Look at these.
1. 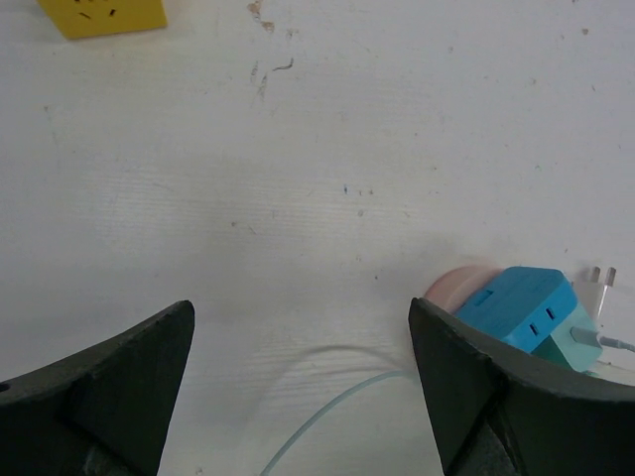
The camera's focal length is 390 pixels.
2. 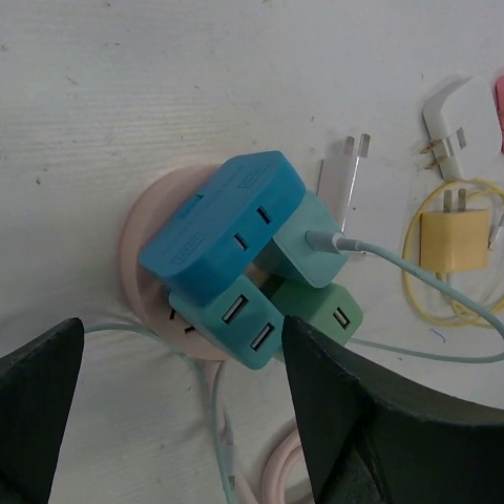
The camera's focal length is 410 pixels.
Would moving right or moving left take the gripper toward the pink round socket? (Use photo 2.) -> left
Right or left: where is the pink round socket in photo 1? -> right
